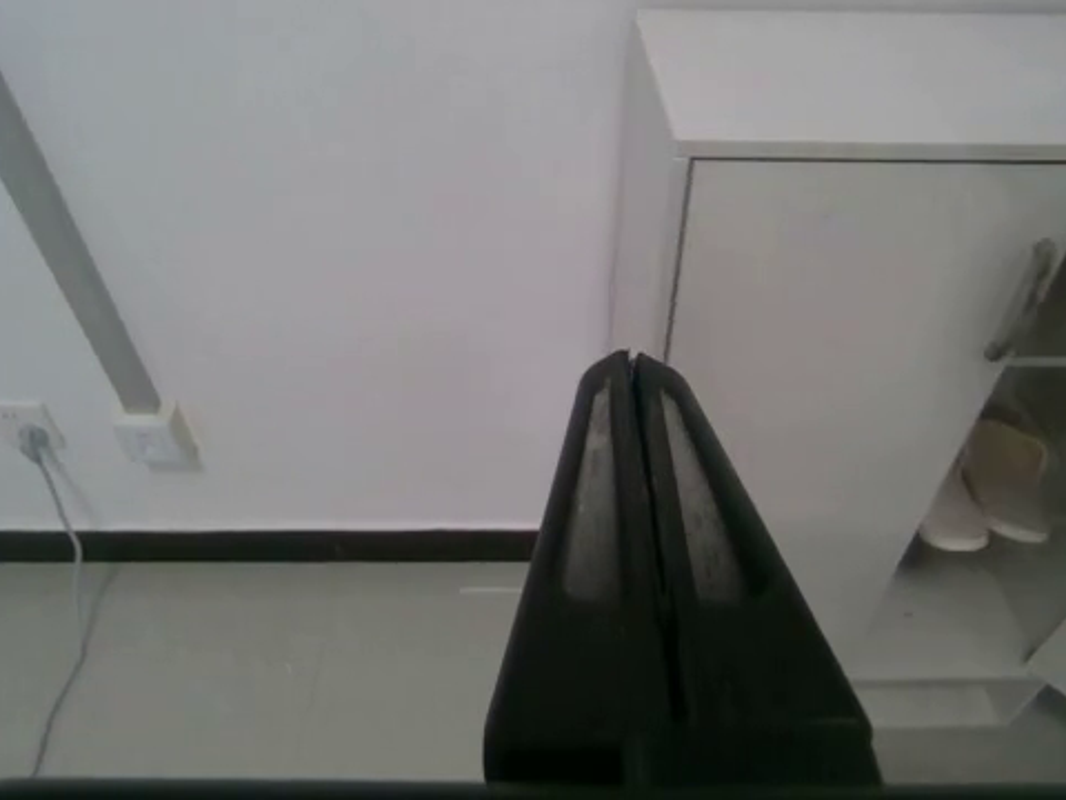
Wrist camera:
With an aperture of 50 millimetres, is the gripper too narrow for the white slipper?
Yes.

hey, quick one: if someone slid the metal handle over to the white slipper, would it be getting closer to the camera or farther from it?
Farther.

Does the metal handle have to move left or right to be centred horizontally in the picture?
Left.

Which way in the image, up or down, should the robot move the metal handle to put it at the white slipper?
Down.

